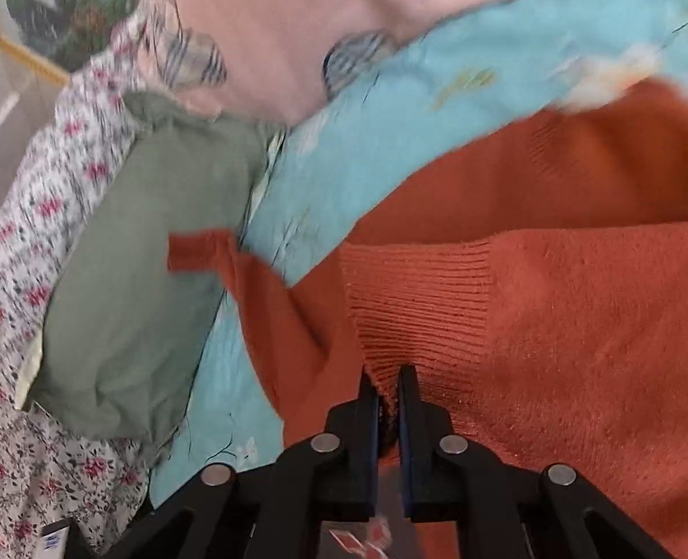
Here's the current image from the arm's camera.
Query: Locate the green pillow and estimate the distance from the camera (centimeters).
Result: (147, 274), 46.3 cm
